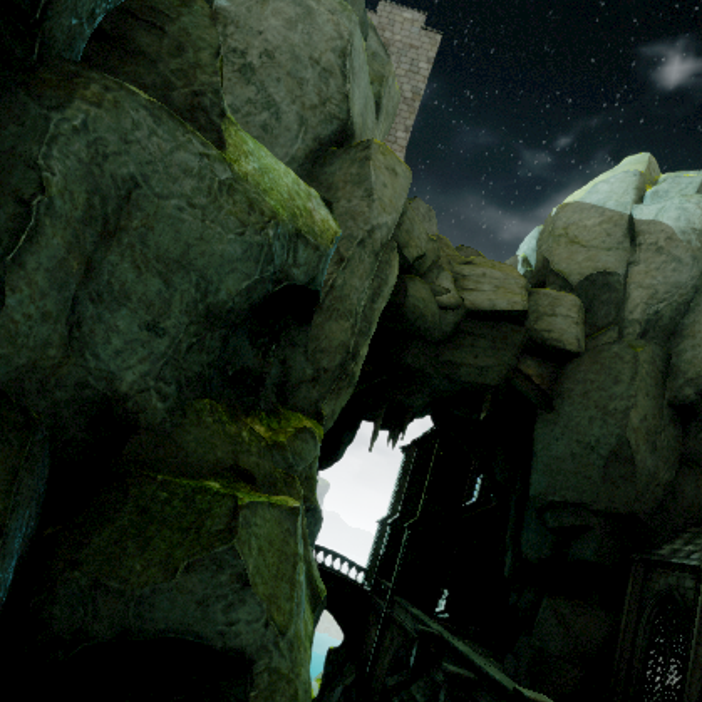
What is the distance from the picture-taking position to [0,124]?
398 centimetres

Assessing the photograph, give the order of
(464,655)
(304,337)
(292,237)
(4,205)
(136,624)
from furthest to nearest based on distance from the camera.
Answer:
1. (464,655)
2. (304,337)
3. (292,237)
4. (4,205)
5. (136,624)

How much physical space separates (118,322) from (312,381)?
3.37m

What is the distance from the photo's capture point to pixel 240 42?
33.1 feet

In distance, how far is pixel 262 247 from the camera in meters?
5.37

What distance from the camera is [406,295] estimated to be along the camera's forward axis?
19.1m

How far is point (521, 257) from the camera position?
35.9 meters

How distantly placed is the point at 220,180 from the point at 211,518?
128 inches

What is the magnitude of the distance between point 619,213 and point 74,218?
24928mm

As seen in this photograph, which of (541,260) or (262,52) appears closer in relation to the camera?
(262,52)

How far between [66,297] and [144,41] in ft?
11.4

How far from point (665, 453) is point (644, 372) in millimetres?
2964

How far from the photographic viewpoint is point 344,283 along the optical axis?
9579 mm

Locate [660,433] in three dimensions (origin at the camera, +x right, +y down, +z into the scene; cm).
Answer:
(1090, 299, 1989)

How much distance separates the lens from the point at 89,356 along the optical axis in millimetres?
4474

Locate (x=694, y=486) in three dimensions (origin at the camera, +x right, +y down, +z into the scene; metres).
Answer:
(11.86, 4.80, 19.47)

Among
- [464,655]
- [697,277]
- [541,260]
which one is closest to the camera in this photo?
[464,655]

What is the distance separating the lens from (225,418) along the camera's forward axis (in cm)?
561

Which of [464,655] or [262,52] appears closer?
[262,52]

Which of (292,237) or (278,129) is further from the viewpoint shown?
(278,129)

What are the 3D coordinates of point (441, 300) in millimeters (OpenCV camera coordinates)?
(3289, -1823, 20694)

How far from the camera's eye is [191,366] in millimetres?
5255

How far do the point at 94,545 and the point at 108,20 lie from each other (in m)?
5.57
